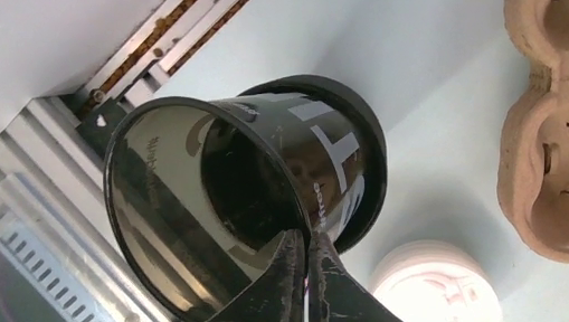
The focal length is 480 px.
the depth at the point at column 357, row 83, in cm?
=> around 34.7 centimetres
Which is nearer to us in this shot, the point at column 35, row 219 or the point at column 171, row 150?
=> the point at column 171, row 150
hey which is further back, the point at column 335, row 301 or the point at column 385, row 223
=> the point at column 385, row 223
Find the distance between the point at column 538, row 295 and the camera. (Unit: cm)
=> around 35.2 centimetres
How far is the point at column 114, row 55 from where the picture was taken, in cm?
=> around 42.9 centimetres
Taking depth into account, what's the distance between the point at column 35, row 219 and the point at column 357, row 83, in cm?
=> around 29.5 centimetres
